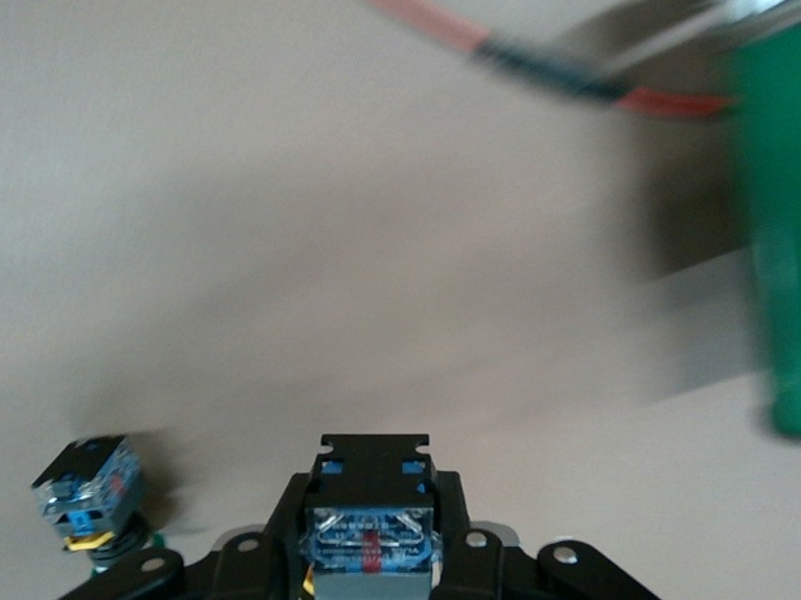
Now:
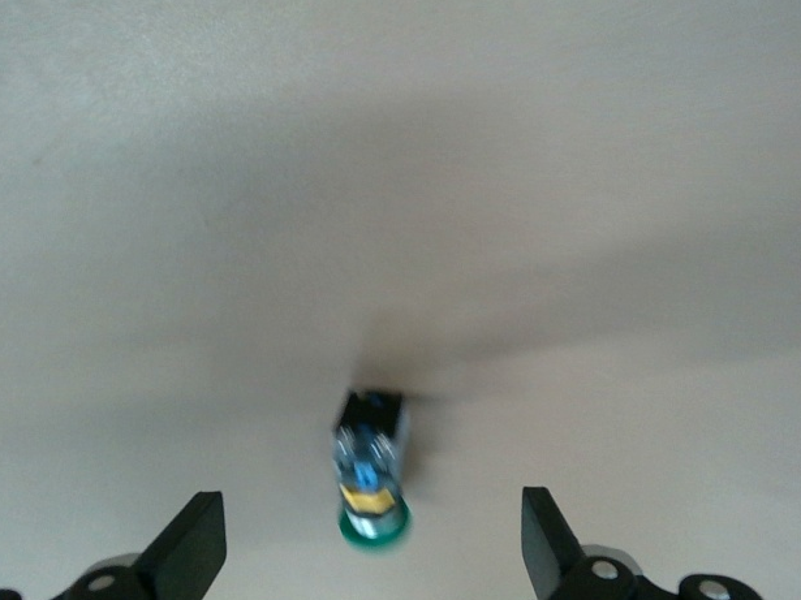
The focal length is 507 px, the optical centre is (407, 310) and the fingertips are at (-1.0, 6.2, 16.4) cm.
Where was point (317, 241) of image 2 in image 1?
out of view
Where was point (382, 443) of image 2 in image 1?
[87, 487]
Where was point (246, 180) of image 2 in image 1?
out of view
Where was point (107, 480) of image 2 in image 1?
out of view
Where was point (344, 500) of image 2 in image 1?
[71, 552]
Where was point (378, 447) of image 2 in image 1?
[83, 492]
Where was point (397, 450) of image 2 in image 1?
[108, 490]
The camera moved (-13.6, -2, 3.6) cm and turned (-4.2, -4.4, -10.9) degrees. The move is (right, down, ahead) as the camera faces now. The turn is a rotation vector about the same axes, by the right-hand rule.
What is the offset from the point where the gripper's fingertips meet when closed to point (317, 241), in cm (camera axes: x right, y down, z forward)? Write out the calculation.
In image 1: out of view, so can't triangulate
Depth ≈ 20.9 cm
Right of the camera = (x - centre x) × depth / focal length = (317 - 407) × 20.9 / 507 = -3.7 cm
Down from the camera = (y - centre y) × depth / focal length = (241 - 310) × 20.9 / 507 = -2.8 cm
From the fingertips = (right, down, depth) - fingertips = (-3.7, -2.8, 20.9) - (-1.0, 6.2, 16.4) = (-2.7, -9.0, 4.5) cm
Would the fingertips close on that exact spot? no
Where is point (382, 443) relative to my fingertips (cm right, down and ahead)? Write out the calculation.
In image 1: (87, 487)
Lens distortion: small
With the camera's turn undone = (87, 487) rotated by (4.2, 4.4, 10.9) degrees = (122, 384)
Parallax in x = 122 - 382 = -260 px
Pixels from centre = 122 - 407 = -285 px
Depth = (focal length × move right - pixels from centre × move ahead) / parallax = (507 × (-13.6) - (-285) × 3.6) / (-260) = (-6895.2 - (-1026)) / (-260) = -5869.2 / (-260) = 22.6 cm
Right of the camera = (x - centre x) × depth / focal length = (382 - 407) × 22.6 / 507 = -1.1 cm
Down from the camera = (y - centre y) × depth / focal length = (443 - 310) × 22.6 / 507 = 5.9 cm
From the fingertips = (right, down, depth) - fingertips = (-1.1, 5.9, 22.6) - (-1.0, 6.2, 16.4) = (-0.1, -0.3, 6.2) cm
Would the fingertips close on that exact spot? no
